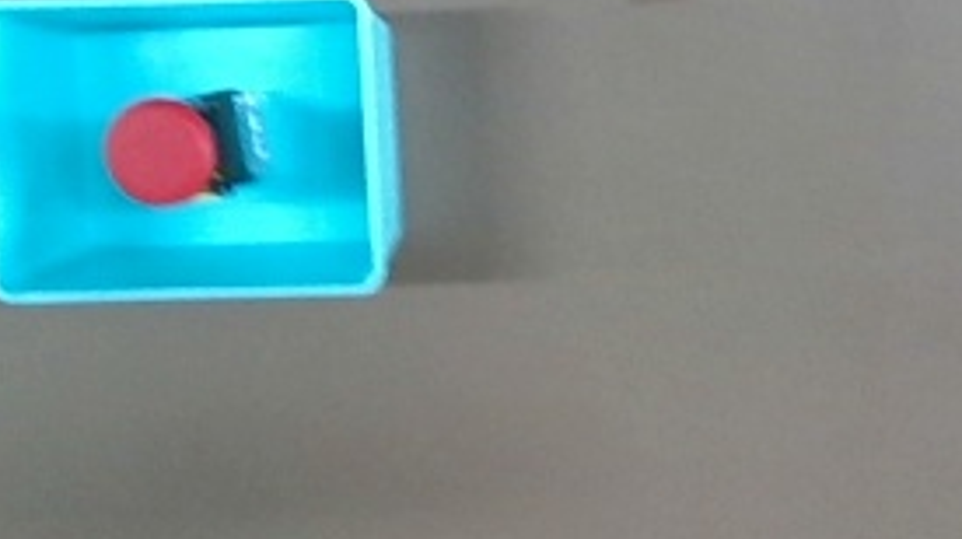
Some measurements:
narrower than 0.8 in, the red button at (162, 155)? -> no
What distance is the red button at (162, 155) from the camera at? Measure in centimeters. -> 48
